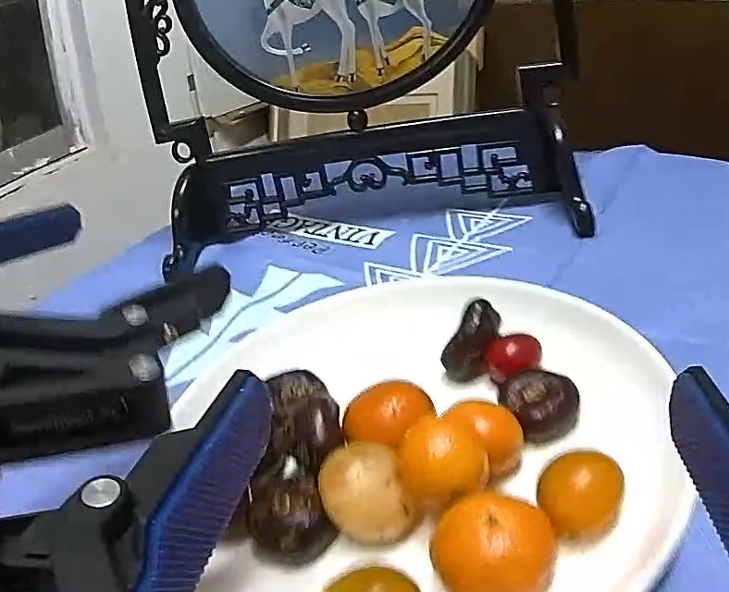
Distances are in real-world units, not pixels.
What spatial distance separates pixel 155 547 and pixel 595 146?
47.55 inches

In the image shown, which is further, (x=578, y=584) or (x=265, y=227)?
(x=265, y=227)

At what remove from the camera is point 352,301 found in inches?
14.16

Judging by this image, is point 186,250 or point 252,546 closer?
point 252,546

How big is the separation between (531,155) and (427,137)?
99mm

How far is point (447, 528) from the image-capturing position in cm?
19.5

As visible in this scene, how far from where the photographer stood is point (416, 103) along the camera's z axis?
1.287 metres

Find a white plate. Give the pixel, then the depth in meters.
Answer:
(376, 324), 0.356 meters

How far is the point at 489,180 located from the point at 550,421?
0.313m

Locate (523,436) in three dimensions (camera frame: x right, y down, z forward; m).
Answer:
(0.073, 0.068, 0.257)

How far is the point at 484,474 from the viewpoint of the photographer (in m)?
0.220

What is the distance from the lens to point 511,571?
0.177 metres

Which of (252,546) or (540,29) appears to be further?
(540,29)

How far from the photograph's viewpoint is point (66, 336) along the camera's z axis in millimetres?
137

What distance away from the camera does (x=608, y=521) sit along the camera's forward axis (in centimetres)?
19.7

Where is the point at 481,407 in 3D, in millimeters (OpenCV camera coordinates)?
(50, 50, 246)

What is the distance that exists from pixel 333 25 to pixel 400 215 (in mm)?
192

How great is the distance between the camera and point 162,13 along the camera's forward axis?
47.0cm
